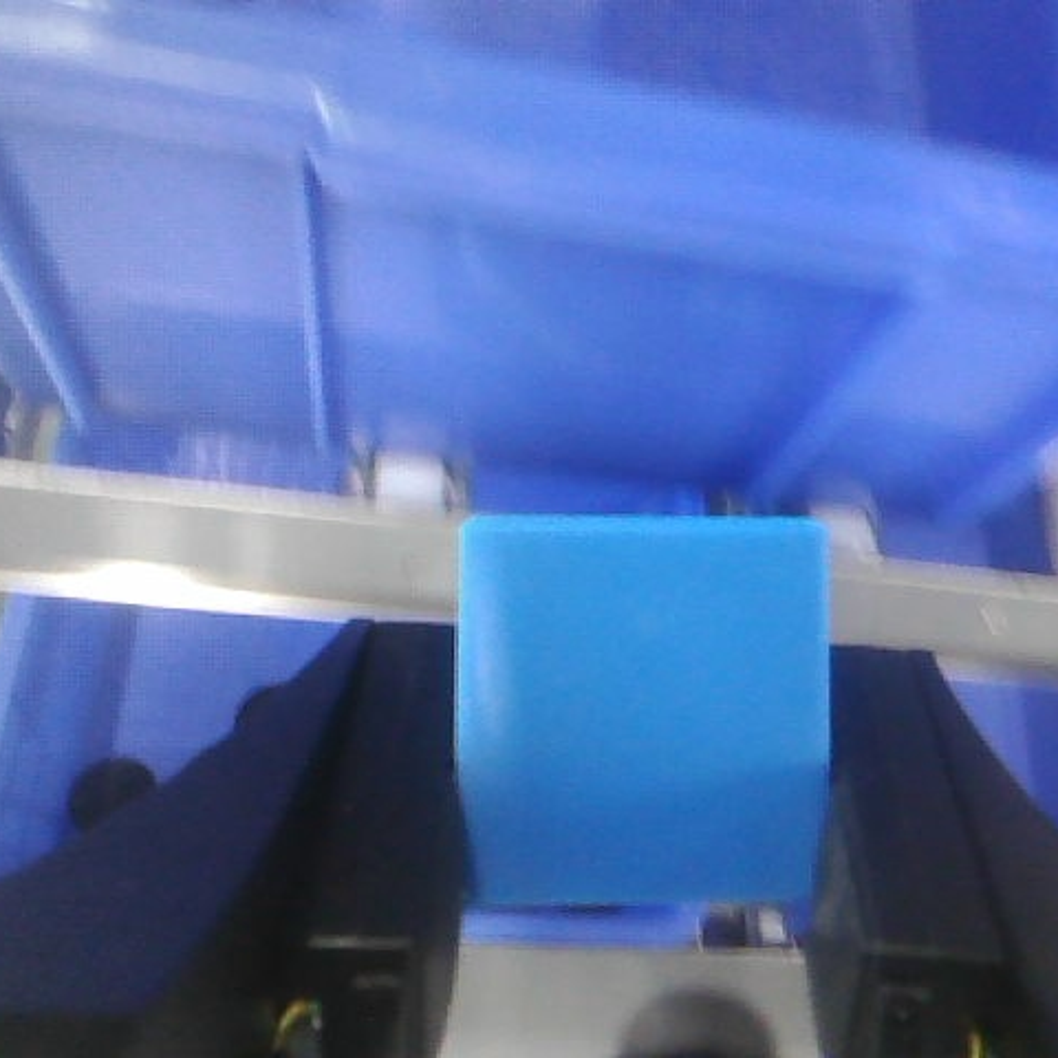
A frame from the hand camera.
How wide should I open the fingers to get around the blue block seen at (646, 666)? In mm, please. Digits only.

33

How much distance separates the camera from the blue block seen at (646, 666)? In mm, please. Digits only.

96

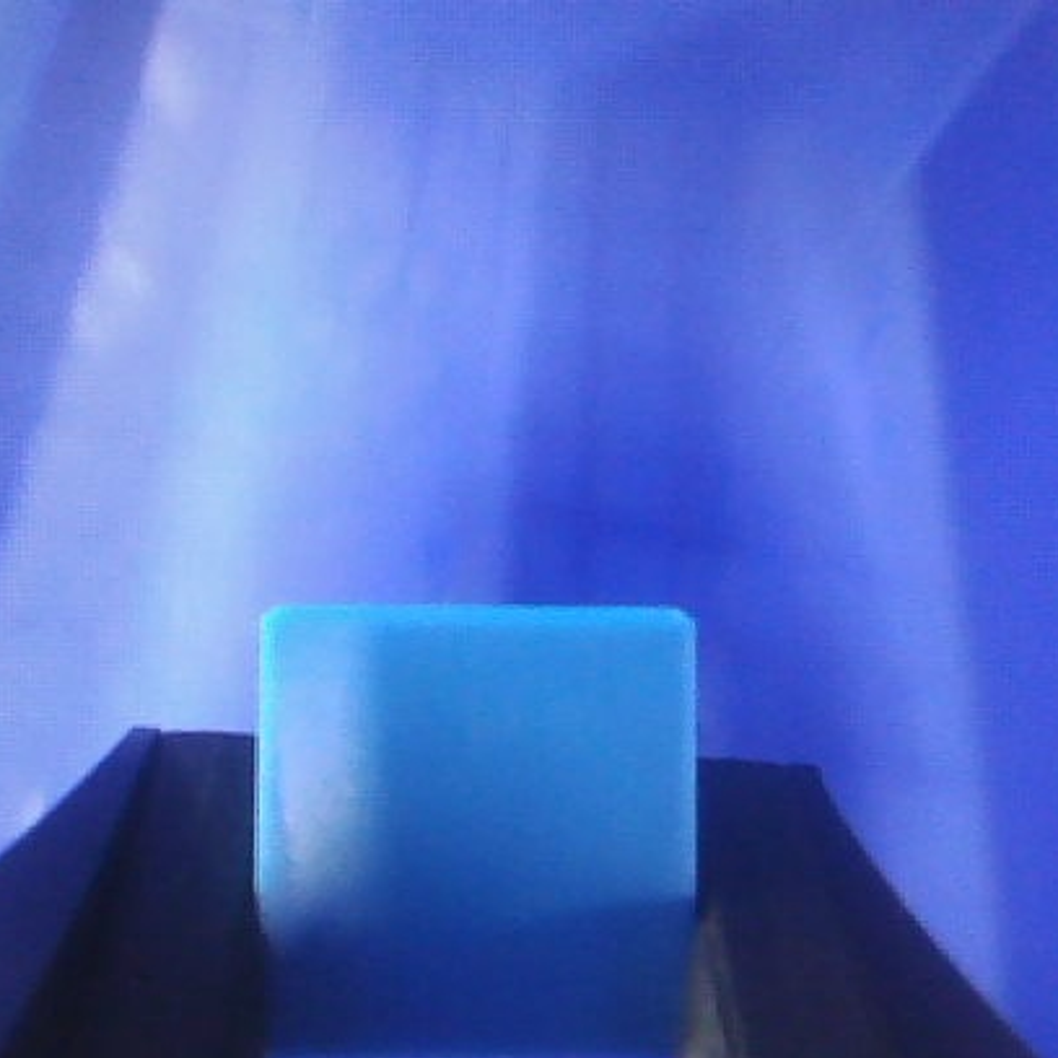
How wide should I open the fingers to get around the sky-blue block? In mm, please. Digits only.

33

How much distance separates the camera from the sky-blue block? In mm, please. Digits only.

96

